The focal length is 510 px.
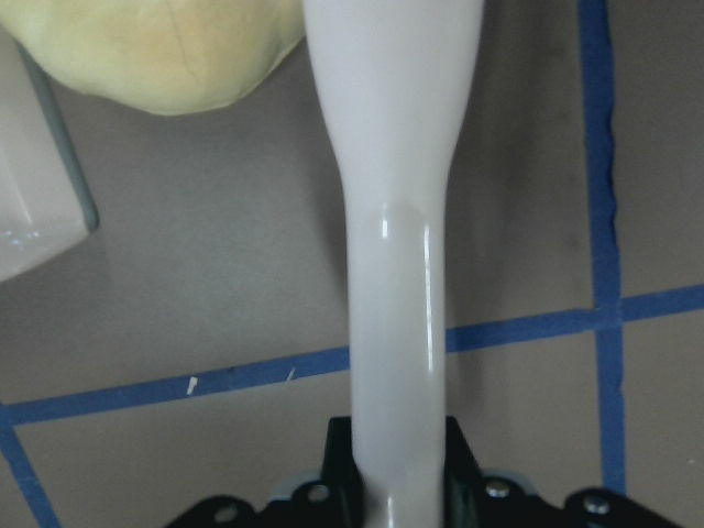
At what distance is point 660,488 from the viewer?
0.209 m

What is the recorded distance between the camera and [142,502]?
0.216 metres

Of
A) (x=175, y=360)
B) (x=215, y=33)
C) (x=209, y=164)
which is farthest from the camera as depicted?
(x=175, y=360)

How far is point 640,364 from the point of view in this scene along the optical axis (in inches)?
7.49

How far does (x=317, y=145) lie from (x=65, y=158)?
3.31 inches

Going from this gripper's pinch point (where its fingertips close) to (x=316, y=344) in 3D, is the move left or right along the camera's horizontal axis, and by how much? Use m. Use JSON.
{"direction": "left", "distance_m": 0.026}

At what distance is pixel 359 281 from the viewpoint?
117mm

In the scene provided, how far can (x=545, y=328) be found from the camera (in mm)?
186

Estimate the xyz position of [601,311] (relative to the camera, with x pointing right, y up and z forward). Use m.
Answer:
(0.089, -0.017, 0.184)

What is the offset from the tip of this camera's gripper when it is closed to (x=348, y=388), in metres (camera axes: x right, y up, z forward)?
(-0.014, 0.010, 0.036)

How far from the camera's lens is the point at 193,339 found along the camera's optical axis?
0.190 meters

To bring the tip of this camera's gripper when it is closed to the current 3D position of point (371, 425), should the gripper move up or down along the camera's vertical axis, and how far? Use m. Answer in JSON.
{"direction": "up", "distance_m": 0.021}

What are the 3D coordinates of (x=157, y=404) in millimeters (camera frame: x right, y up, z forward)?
(-77, -54, 200)

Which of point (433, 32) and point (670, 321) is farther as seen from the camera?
point (670, 321)

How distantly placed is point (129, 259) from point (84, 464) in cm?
9.5

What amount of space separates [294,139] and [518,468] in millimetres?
156

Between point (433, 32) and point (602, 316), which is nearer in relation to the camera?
point (433, 32)

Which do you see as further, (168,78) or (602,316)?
(602,316)

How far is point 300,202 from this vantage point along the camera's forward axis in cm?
17.3

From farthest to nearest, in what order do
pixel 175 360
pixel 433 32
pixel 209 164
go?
pixel 175 360
pixel 209 164
pixel 433 32

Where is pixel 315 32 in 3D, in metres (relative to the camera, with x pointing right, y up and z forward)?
(-0.008, 0.051, 0.111)

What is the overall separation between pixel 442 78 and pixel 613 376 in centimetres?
14.1

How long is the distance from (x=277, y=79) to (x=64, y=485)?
0.188m

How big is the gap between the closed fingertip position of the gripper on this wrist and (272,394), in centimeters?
5.8

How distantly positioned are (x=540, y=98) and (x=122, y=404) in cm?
18.7

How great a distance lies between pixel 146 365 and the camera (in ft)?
0.637

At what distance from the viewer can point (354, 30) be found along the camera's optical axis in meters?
0.105
